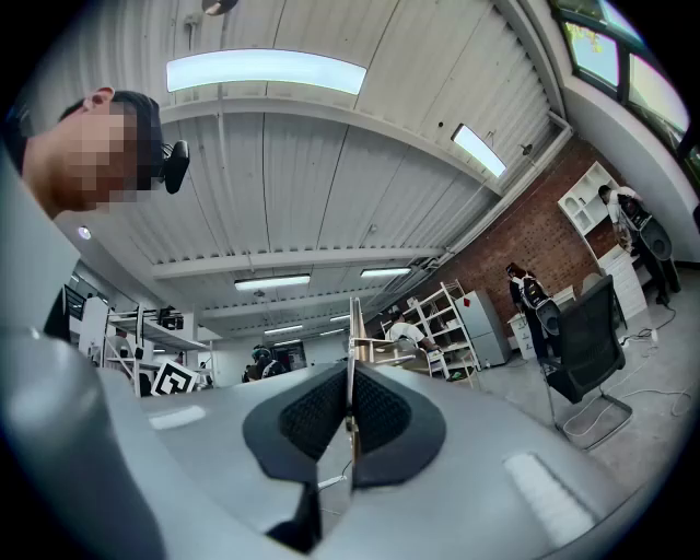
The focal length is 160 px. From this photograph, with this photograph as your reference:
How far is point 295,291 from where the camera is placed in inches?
146.79

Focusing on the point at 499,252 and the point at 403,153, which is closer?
the point at 403,153

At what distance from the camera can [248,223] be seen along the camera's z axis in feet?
5.835

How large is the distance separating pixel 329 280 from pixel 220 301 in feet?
8.257

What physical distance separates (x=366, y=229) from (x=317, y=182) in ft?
3.720

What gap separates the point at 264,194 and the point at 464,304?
371.3 centimetres

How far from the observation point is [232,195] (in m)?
1.367

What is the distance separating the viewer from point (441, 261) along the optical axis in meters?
3.611

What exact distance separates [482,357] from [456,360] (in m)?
1.162

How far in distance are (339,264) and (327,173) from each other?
187.2 cm

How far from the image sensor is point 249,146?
3.467ft

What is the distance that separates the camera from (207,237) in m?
1.691

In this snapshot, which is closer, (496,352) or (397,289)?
(496,352)

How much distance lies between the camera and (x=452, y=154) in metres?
1.380

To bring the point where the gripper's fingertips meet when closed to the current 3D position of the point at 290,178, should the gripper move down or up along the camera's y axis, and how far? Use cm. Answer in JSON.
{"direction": "up", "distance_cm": 109.8}

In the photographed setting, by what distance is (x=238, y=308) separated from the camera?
3480 millimetres

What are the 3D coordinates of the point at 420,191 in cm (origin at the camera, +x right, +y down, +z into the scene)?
(101.6, -127.1, 208.0)

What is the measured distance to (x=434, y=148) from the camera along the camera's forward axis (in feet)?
4.239

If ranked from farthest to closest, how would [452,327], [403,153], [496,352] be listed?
[452,327], [496,352], [403,153]

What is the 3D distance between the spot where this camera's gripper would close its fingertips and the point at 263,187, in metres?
1.908

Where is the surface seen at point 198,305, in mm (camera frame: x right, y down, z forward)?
(-3391, 561, 2914)

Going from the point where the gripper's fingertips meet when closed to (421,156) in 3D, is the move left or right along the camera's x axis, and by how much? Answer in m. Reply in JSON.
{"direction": "right", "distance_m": 0.856}

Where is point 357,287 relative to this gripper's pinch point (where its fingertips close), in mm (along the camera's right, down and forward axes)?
(220, 124, 4447)

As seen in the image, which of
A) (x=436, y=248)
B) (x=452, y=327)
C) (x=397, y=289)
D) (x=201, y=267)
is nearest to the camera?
(x=201, y=267)

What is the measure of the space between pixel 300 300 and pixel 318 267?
4.732 ft

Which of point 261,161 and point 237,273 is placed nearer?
point 261,161

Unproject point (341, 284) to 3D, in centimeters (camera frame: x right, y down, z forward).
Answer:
(-19.2, 10.5, 410.7)
